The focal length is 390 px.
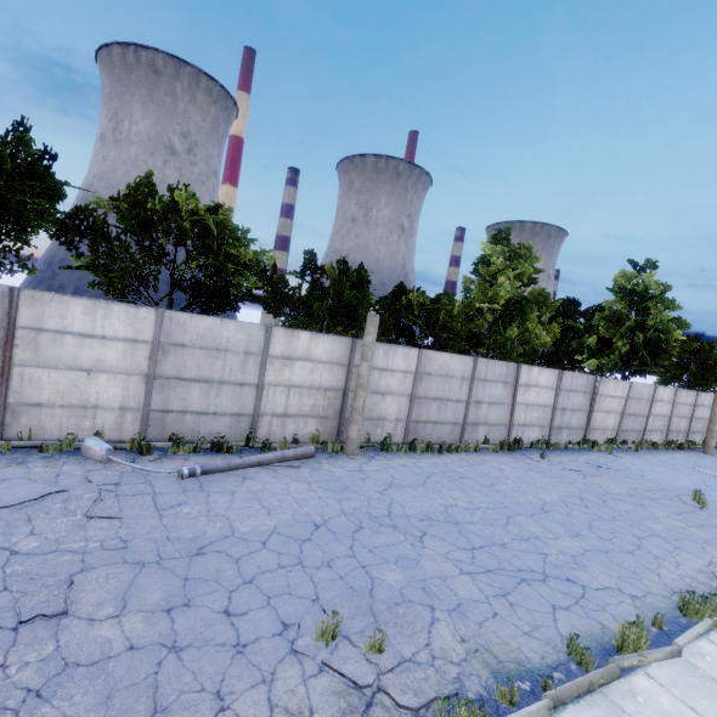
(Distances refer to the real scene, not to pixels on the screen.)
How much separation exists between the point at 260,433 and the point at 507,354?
1385cm

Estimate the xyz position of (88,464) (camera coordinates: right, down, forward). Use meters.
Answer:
(-6.21, 2.44, 8.98)

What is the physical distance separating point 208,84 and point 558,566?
85.9 m

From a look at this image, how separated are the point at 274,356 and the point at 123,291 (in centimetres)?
924

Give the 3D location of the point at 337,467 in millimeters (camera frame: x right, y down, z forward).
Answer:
(-625, 3188, 11507)

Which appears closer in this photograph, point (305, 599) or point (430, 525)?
point (305, 599)

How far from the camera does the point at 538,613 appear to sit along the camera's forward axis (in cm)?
652

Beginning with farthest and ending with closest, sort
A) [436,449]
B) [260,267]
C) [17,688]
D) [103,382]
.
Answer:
1. [260,267]
2. [436,449]
3. [103,382]
4. [17,688]

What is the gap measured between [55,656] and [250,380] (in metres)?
8.02

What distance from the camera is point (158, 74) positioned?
63.9 meters

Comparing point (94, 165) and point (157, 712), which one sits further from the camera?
point (94, 165)

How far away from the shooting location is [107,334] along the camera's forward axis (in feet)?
32.8

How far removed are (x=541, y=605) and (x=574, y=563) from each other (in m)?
2.16

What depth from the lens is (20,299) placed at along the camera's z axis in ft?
29.8

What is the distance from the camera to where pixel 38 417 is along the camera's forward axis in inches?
379

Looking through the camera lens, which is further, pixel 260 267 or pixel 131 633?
pixel 260 267

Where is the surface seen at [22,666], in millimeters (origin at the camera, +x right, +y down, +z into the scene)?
(-3554, 3256, 4196)

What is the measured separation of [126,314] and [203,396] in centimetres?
302

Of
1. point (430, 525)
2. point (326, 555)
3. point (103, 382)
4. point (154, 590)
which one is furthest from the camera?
point (103, 382)

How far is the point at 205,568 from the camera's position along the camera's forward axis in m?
6.21

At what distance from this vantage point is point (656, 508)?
12688 millimetres

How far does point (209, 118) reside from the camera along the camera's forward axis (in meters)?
70.6

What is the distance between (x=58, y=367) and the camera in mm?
9635
